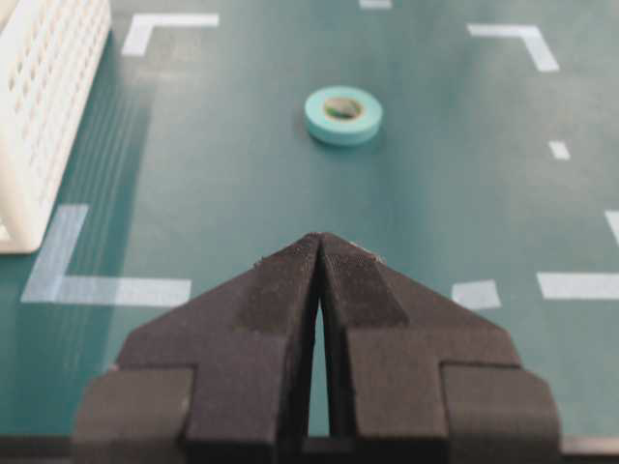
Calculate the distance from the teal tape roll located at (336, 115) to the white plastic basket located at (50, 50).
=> ~7.5 inches
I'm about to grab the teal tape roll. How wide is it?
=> ~2.1 inches
